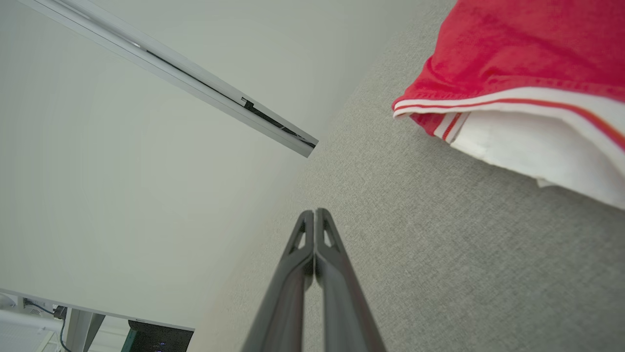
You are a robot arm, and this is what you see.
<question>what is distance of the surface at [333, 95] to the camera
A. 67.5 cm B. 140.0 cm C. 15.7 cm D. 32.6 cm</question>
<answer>A. 67.5 cm</answer>
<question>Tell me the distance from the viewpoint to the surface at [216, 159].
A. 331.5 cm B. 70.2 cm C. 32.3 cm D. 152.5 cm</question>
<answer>B. 70.2 cm</answer>
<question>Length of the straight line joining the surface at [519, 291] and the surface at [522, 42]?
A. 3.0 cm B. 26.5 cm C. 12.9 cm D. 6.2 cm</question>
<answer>C. 12.9 cm</answer>
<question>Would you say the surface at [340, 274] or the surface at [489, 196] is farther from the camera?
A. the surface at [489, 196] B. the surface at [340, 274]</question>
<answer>A. the surface at [489, 196]</answer>
